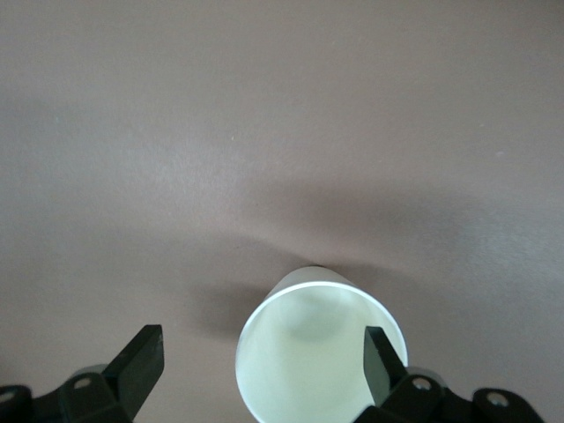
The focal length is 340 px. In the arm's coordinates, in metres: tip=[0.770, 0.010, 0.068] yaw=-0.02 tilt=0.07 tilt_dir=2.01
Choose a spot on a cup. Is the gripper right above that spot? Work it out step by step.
Cup: at (308, 369)
Going straight down, the gripper lands at: (273, 304)
Offset right in the picture ≈ 0.024 m
Offset up in the picture ≈ -0.032 m
Picture right, in the arm's axes = (cos(yaw), sin(yaw)) = (cos(-0.02), sin(-0.02)) = (1.000, -0.020)
Picture up, in the arm's axes = (-sin(yaw), cos(yaw)) = (0.020, 1.000)
Move = offset right * picture right + offset up * picture up = 0.024 * (1.000, -0.020) + (-0.032) * (0.020, 1.000) = (0.023, -0.032) m
Goal = tip + move = (0.770, 0.010) + (0.023, -0.032) = (0.793, -0.022) m
Distance to move = sqrt(0.023^2 + (-0.032)^2) = 0.039 m
Lined up (within 0.02 m)? 0.039 >= 0.02, so no
